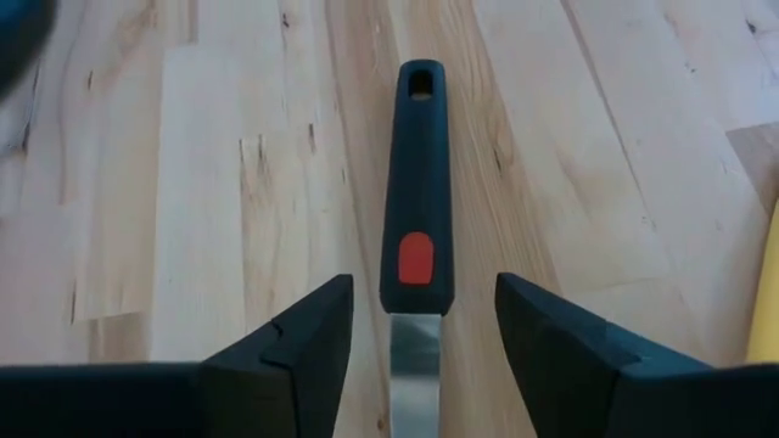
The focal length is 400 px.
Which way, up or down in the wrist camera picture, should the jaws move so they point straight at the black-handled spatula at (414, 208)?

From the wrist cam's viewpoint, getting the tool on the black-handled spatula at (414, 208) means going up.

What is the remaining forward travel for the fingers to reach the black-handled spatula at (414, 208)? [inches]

In the gripper's forward direction, the gap from the tips to the black-handled spatula at (414, 208) measures 1.7 inches.

